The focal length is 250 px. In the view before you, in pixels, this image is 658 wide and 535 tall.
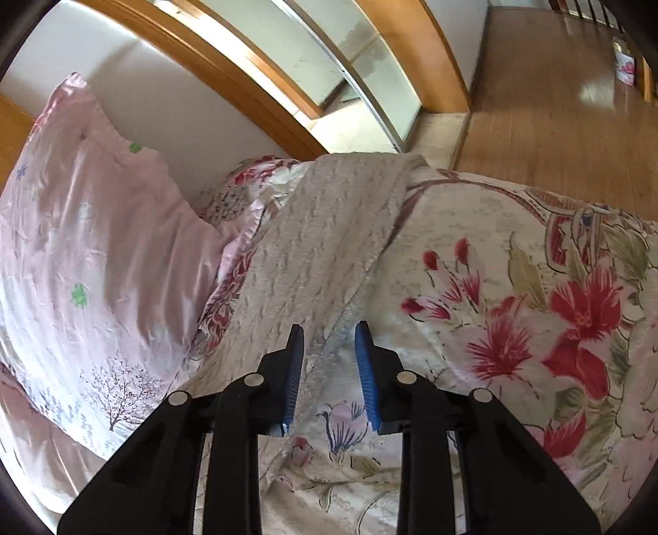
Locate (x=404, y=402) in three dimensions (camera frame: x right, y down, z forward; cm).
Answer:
(2.4, 4.2, 7.0)

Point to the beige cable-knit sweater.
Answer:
(329, 247)

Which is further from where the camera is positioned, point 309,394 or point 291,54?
point 291,54

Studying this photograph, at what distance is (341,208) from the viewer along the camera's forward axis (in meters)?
0.160

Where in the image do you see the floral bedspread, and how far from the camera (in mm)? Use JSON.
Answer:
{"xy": [514, 296], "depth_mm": 85}

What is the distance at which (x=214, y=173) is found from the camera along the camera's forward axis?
33.3 cm

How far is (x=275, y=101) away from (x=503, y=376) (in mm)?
459

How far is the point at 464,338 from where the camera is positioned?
0.091 metres

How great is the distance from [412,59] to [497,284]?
1.170 metres

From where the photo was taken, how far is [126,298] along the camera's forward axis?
0.546 feet

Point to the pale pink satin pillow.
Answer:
[82, 231]

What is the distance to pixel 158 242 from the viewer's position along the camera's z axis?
0.634ft

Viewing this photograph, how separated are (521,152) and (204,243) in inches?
38.37

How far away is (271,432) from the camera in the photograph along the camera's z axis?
6.3cm

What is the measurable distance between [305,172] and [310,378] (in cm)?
15.3

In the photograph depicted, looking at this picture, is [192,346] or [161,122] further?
[161,122]

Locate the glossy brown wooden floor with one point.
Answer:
[547,95]

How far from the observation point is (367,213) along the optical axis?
0.148m

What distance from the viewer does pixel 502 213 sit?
0.330ft

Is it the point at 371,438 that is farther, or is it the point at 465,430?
the point at 371,438

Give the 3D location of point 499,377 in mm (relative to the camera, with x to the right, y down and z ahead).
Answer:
(66, 42, 75)
